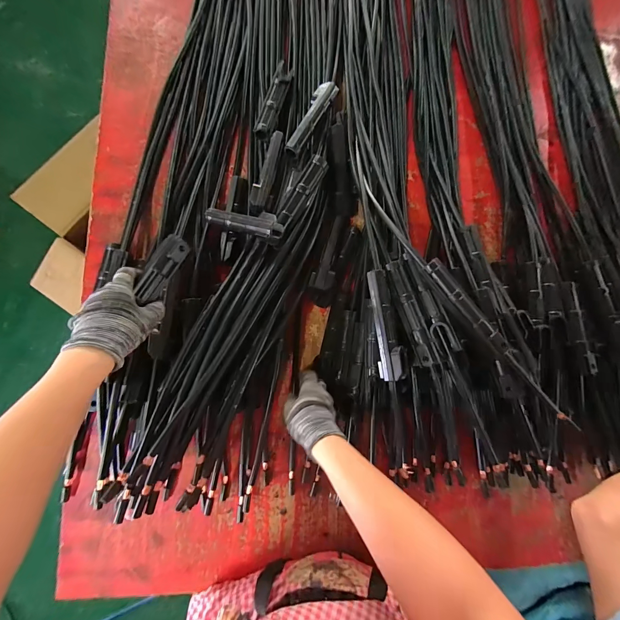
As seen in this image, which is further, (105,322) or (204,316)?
(204,316)

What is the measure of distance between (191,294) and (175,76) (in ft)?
1.31

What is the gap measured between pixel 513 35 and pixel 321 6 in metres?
0.42

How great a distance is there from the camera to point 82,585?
471mm

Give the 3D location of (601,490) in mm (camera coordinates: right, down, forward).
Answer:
(404, 250, 430)

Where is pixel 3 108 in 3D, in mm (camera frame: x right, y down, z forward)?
(-1115, -732, 1129)

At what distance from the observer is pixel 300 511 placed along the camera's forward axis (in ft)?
1.65

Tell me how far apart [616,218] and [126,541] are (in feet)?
3.43

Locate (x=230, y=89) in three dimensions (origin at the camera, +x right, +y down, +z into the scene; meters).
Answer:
(-0.143, -0.400, 0.562)

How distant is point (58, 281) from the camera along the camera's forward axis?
87.7 cm

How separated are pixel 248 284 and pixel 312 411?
0.20 m

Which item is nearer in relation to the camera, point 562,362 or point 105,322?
point 105,322

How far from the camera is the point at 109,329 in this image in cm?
31.2

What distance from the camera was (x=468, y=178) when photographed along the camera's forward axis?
2.012 ft

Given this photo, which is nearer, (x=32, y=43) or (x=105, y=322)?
(x=105, y=322)

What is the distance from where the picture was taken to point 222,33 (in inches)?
22.34

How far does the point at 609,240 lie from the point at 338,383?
591 mm

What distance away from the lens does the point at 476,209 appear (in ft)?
2.02

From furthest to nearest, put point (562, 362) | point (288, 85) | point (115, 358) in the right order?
point (288, 85), point (562, 362), point (115, 358)

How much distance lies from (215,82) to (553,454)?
0.84 meters

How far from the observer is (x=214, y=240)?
53.1cm

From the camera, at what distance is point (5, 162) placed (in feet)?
3.77

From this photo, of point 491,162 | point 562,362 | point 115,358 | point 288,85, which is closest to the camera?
point 115,358
